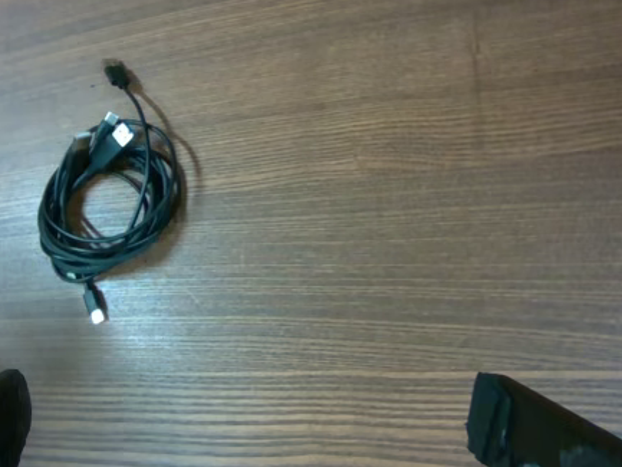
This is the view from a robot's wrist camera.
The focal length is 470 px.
Prompt: Is the gripper's aim off the black plug near [115, 72] by no more than 1.9 in? Answer yes or no.
Response: no

Prompt: How far left or right should I steer the arm to line up with the small plug near [94, 299]?
Response: 4.6 in to the left

Prompt: Give the depth of the small plug near [94, 299] relative to the camera.
Response: approx. 12.9 in

